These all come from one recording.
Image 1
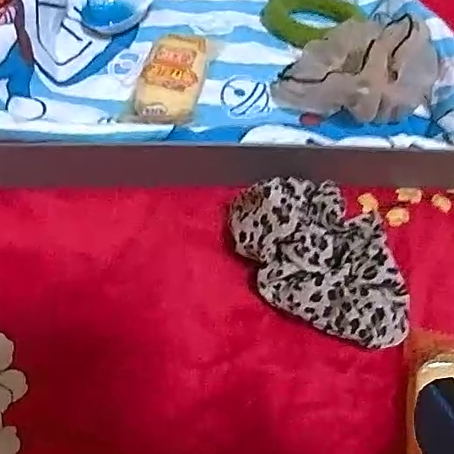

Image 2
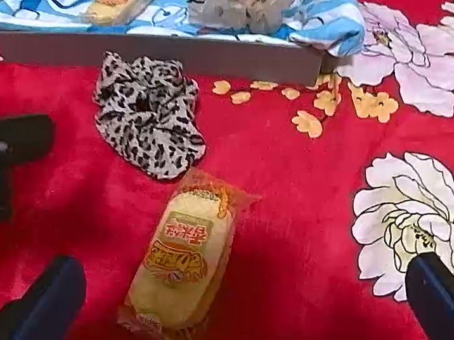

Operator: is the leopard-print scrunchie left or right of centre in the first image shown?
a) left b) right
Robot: b
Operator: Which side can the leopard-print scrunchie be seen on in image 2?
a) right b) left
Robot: b
